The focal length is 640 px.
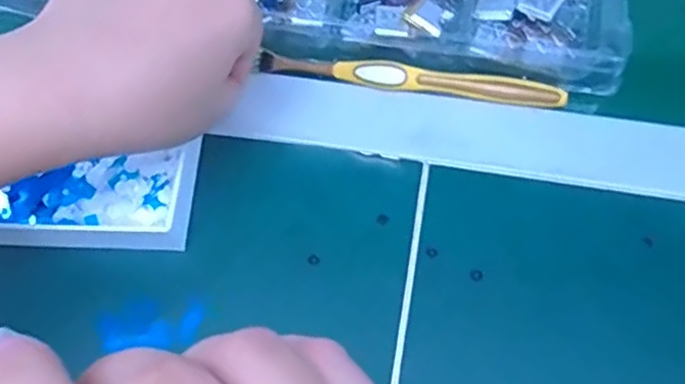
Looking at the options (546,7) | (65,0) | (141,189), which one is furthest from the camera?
(546,7)

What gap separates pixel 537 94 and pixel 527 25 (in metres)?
0.041

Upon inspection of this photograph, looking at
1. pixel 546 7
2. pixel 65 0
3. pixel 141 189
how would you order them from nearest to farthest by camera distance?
pixel 65 0, pixel 141 189, pixel 546 7

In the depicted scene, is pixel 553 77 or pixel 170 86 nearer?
pixel 170 86

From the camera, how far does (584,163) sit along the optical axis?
0.314 meters

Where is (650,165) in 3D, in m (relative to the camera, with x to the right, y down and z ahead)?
(0.149, -0.013, 0.311)

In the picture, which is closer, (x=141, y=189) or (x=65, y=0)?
(x=65, y=0)

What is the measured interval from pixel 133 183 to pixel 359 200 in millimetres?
109

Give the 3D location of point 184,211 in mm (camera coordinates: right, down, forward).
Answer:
(-75, 9, 306)

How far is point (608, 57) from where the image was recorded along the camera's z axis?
326 millimetres

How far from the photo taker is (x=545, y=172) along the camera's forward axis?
0.314m

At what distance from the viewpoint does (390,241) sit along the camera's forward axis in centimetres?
30.1

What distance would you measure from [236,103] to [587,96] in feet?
0.606

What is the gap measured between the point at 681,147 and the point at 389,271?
15.8cm

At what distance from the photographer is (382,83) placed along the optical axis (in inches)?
13.10

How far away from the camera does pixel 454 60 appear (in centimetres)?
34.6

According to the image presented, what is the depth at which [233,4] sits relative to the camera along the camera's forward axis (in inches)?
9.93

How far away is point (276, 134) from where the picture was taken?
32.8 centimetres

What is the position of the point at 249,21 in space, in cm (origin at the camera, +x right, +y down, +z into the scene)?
(-3.7, -6.8, 25.7)

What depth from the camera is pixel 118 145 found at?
24.1 cm

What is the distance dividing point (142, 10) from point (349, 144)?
4.93 inches

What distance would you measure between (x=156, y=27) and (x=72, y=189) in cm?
11.1
